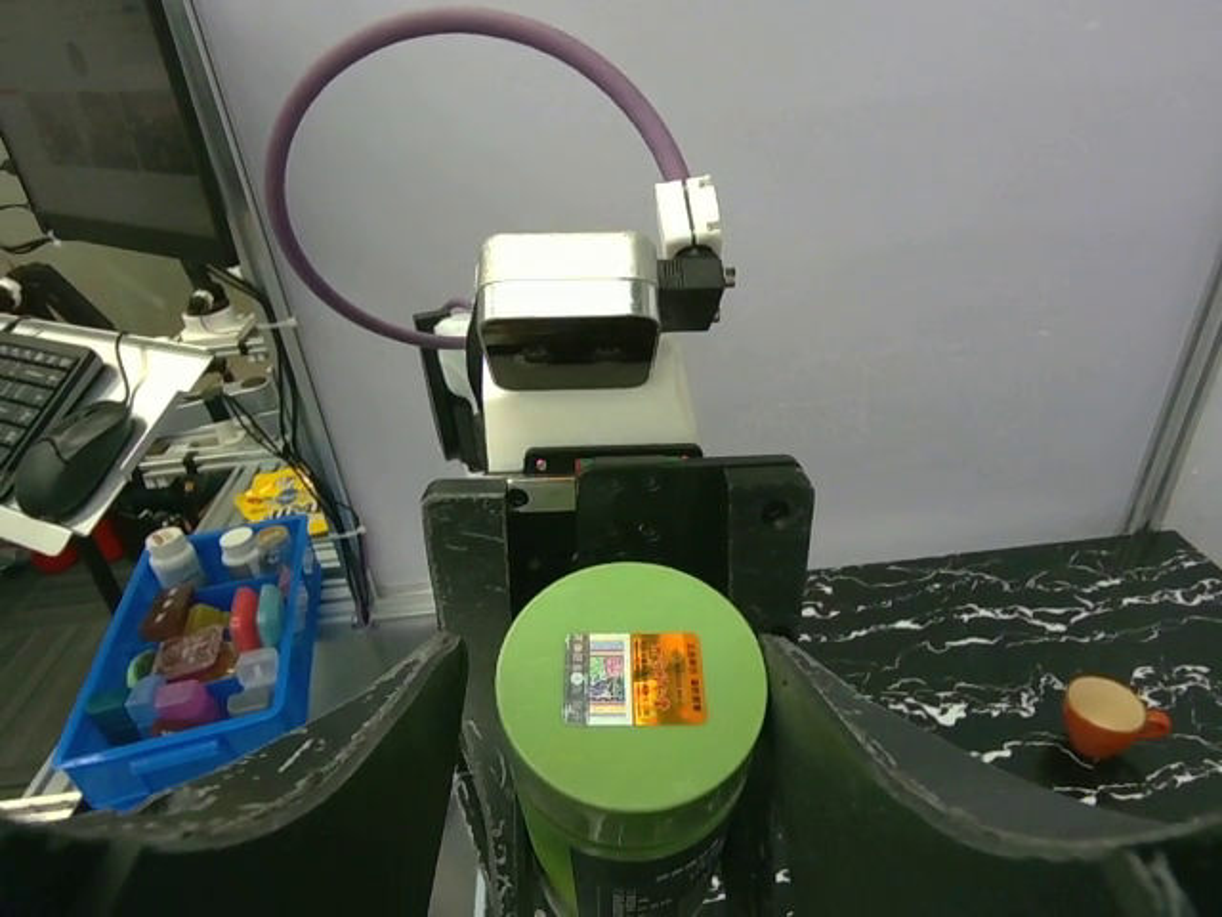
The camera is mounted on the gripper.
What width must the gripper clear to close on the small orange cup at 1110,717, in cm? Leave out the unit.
6.0
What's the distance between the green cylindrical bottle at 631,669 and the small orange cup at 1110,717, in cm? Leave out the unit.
65.5
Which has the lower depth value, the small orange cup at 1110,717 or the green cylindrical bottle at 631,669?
green cylindrical bottle
